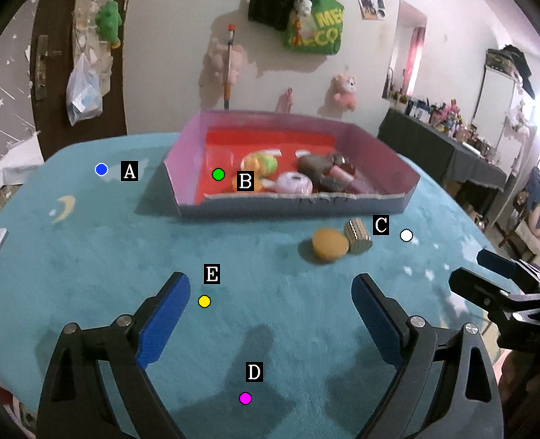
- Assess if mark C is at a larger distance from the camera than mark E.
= yes
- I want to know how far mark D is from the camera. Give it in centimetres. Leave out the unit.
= 10.6
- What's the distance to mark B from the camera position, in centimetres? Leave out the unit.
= 30.0
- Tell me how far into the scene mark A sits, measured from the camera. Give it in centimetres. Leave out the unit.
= 28.9
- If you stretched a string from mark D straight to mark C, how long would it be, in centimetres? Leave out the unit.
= 26.4
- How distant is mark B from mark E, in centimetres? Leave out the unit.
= 19.2
